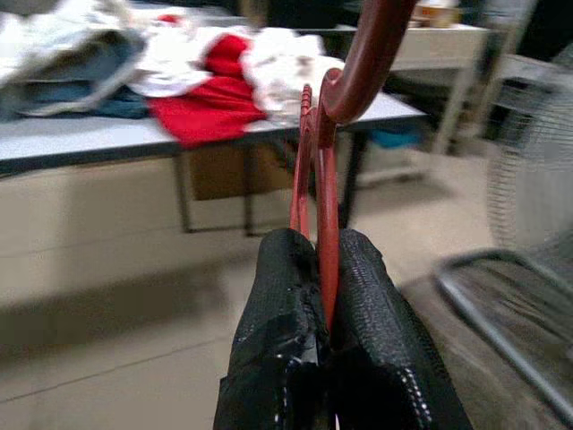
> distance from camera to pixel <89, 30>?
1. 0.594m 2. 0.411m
2
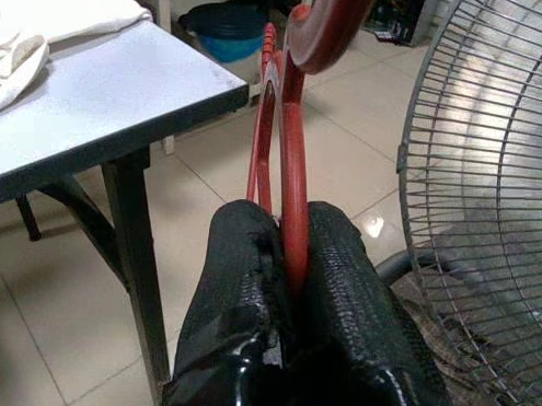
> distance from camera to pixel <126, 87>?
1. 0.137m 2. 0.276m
2
